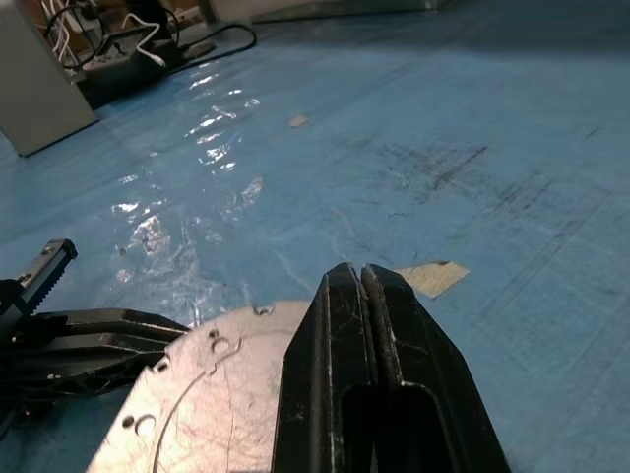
Question: Please estimate how far the surface at 391,163 lies from the surface at 468,264. I need it in centimetres.
Answer: 11.3cm

Question: If you measured straight from the surface at 17,431 to the surface at 438,75 with a ruler, what would you get (centimetres)?
Answer: 41.2cm

Question: distance camera the surface at 196,121
I need it in centimetres.
Answer: 47.5cm

Question: What is the distance between the camera and the surface at 411,311 (centimetres)?
Answer: 7.3cm

Question: How far away does the surface at 438,75 sit from the point where this was shot (centimetres)?
Answer: 37.9cm

Question: Of the two, the surface at 454,369 and the surface at 17,431, which is closest to the camera?
Answer: the surface at 454,369

Question: Which one is less deep in the scene, the surface at 391,163 or the surface at 468,264?
Answer: the surface at 468,264

